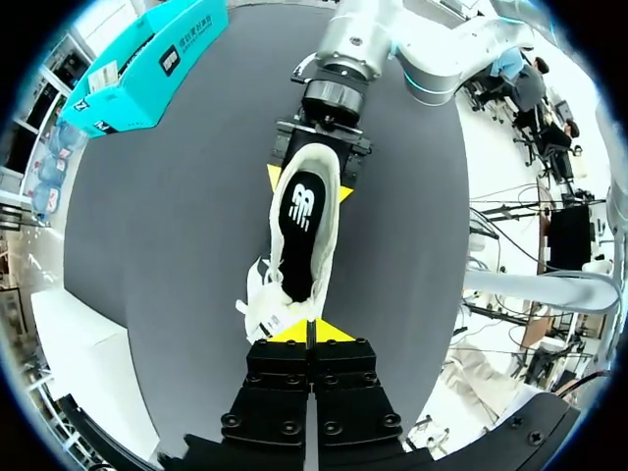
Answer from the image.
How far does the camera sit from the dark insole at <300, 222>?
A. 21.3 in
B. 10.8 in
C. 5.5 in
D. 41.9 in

B

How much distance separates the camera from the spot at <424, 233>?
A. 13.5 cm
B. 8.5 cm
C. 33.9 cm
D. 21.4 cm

C

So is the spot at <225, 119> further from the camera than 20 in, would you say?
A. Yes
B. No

B

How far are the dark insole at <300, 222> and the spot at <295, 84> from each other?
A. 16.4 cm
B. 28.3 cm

B

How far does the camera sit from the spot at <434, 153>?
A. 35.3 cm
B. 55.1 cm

A

